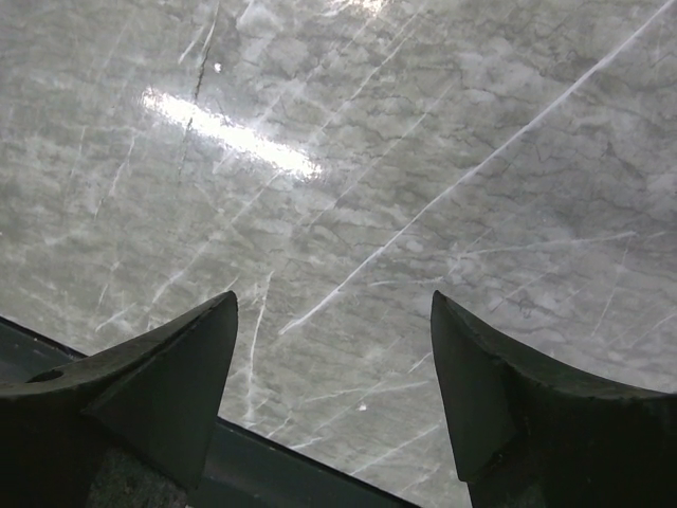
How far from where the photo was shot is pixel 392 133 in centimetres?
22.7

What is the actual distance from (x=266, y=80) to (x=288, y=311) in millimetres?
147

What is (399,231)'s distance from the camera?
0.815ft

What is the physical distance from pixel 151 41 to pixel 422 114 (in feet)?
0.514

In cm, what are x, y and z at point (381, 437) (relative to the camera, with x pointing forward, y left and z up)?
(31.6, -2.6, -14.1)

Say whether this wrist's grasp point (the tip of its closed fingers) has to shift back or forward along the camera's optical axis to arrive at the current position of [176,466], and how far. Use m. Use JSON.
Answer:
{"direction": "back", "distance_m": 0.052}

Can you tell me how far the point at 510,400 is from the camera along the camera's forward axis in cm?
7.5

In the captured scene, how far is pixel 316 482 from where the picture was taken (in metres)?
0.346

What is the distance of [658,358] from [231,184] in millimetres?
282

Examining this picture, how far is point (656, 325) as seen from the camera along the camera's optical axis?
9.55 inches

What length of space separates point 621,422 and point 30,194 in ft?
1.160

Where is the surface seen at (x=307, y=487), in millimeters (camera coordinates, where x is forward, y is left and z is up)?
(350, 34, -199)

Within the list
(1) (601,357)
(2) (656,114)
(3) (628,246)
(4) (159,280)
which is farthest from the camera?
(4) (159,280)

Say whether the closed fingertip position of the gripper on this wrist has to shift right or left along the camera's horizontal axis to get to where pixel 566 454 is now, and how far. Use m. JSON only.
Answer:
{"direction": "right", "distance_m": 0.036}

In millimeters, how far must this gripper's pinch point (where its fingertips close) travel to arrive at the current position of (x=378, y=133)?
117

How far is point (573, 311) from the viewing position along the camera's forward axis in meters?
0.248

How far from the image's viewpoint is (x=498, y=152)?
0.221 meters

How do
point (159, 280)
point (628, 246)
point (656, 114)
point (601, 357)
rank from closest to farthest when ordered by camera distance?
1. point (656, 114)
2. point (628, 246)
3. point (601, 357)
4. point (159, 280)

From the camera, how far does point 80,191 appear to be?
27.8cm

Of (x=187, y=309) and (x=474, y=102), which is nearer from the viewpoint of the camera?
(x=474, y=102)

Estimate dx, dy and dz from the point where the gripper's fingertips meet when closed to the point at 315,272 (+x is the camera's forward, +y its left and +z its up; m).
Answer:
(0.120, 0.015, 0.005)

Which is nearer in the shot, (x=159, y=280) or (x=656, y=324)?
(x=656, y=324)

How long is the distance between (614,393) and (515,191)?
18.2 centimetres

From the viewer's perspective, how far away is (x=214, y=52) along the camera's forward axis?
0.745 feet

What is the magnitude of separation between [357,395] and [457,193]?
164mm

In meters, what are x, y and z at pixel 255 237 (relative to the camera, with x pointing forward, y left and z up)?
(0.268, 0.059, 0.009)

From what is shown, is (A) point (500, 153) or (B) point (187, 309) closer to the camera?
(A) point (500, 153)
